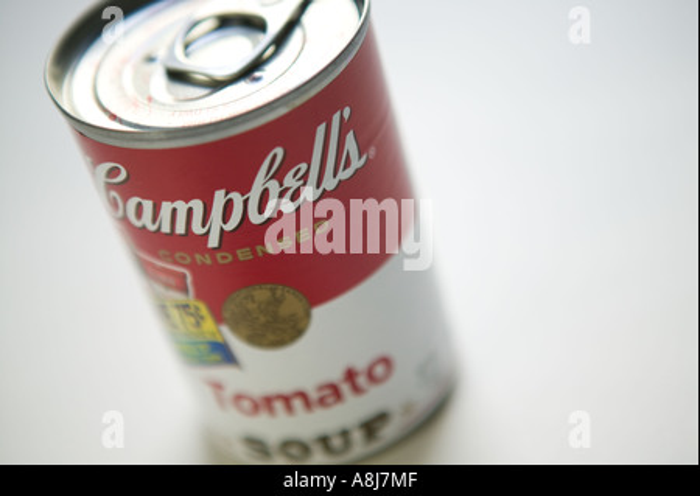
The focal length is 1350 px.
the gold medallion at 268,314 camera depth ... 30.2 cm
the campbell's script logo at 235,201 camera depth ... 28.4 cm
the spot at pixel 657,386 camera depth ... 34.1 cm
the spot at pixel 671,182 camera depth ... 39.2 cm
